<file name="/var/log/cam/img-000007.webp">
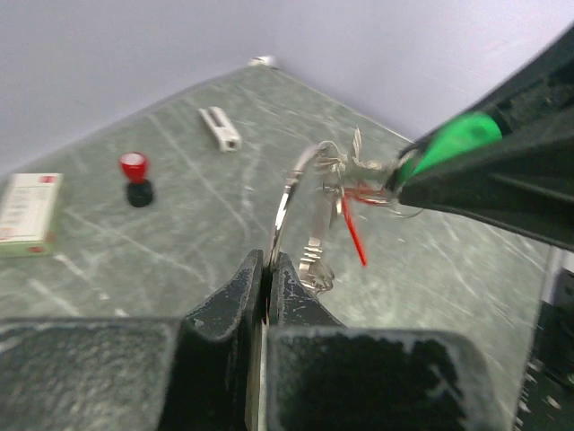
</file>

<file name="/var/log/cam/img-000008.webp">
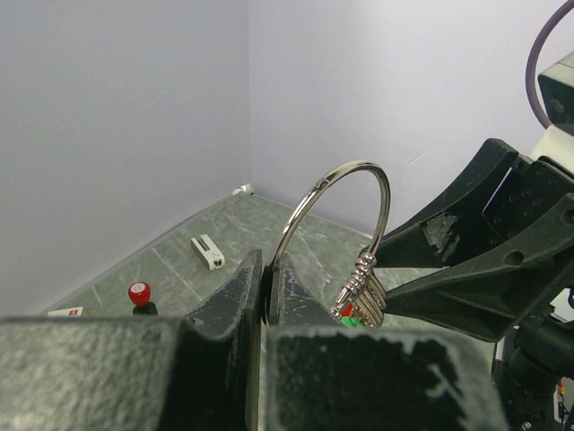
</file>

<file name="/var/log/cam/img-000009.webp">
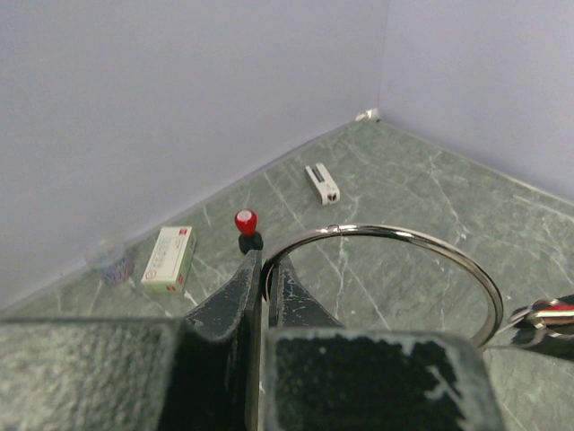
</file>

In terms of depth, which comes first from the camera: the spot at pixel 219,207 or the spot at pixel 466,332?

the spot at pixel 466,332

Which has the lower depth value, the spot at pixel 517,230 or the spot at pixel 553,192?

the spot at pixel 517,230

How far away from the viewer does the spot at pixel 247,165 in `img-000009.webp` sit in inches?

29.7 inches

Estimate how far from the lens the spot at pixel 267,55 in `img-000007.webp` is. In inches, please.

34.1 inches

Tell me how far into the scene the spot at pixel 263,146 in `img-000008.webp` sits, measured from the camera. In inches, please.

39.0 inches

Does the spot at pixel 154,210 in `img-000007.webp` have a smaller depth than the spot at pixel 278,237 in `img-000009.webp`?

yes

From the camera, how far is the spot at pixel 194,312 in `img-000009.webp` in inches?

3.3 inches

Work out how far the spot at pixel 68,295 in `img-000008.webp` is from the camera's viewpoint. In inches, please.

26.4 inches

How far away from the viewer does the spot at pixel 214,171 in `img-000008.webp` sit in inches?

36.8 inches

